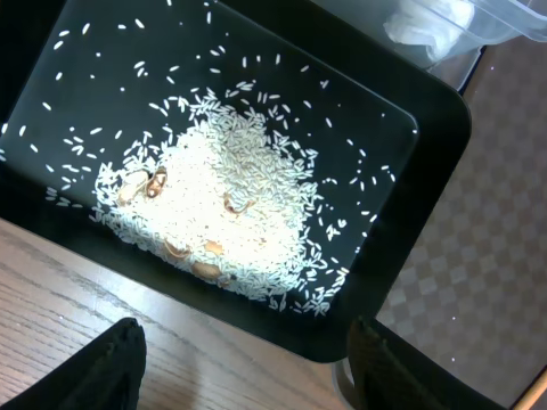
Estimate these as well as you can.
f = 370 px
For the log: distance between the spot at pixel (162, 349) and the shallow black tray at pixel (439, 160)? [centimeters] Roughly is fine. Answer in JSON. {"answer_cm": 23}
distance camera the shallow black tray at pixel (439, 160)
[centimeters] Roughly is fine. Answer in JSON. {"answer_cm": 25}
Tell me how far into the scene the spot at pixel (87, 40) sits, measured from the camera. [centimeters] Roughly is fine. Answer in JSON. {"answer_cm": 22}
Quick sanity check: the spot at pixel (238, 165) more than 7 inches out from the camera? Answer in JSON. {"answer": true}
